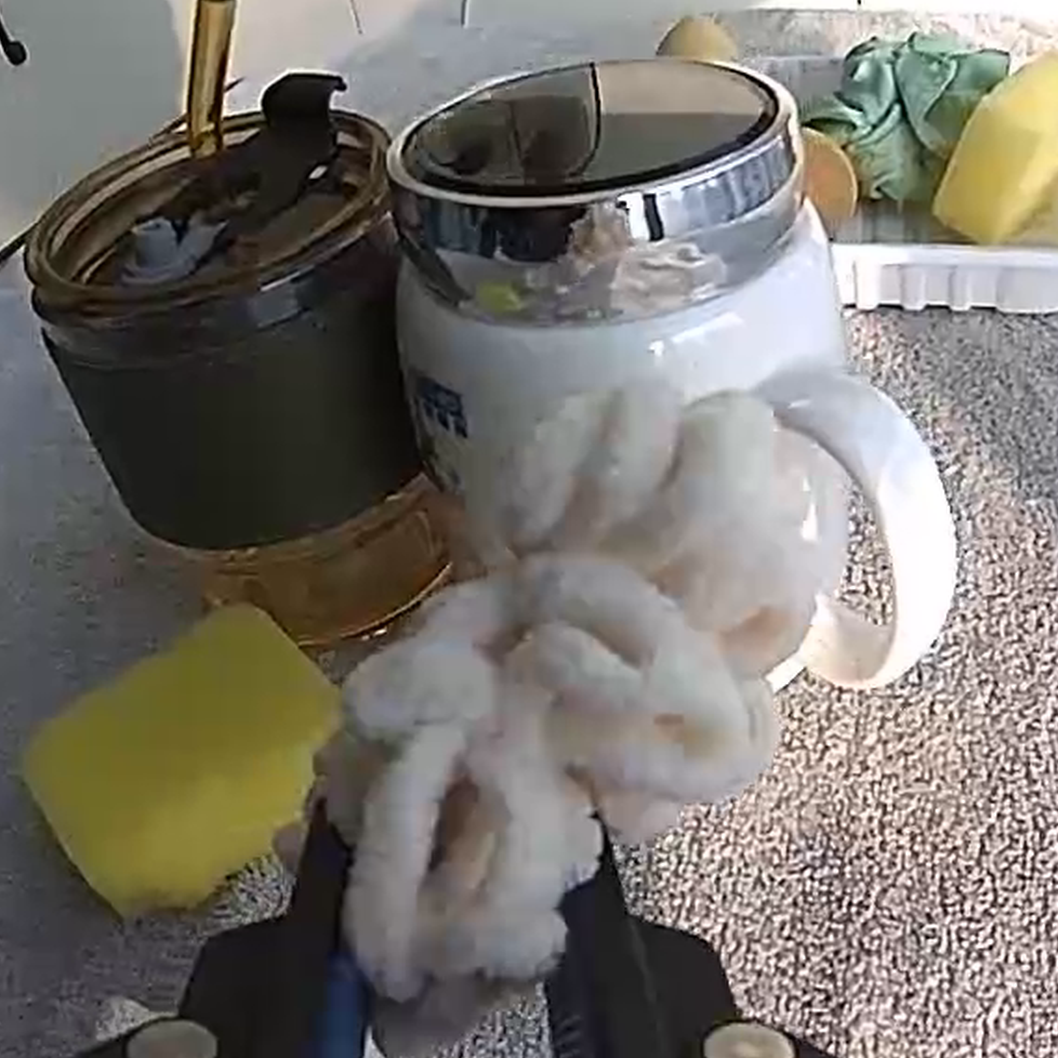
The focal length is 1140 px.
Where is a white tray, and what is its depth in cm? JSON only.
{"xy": [1029, 276], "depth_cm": 31.0}
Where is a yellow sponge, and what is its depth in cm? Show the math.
Pixel: (183, 763)
Edges: (66, 850), (324, 677)
Apparent span = sqrt((324 - 66)^2 + (850 - 677)^2) = 311 px
Physical span ≈ 6.4 cm
Depth = focal length * physical span / apparent span = 1140 * 6.4 / 311 = 23.5 cm
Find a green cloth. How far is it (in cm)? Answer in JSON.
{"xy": [906, 99], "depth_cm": 36.3}
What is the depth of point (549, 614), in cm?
10.1
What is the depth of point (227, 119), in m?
0.27
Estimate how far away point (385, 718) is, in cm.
10.0
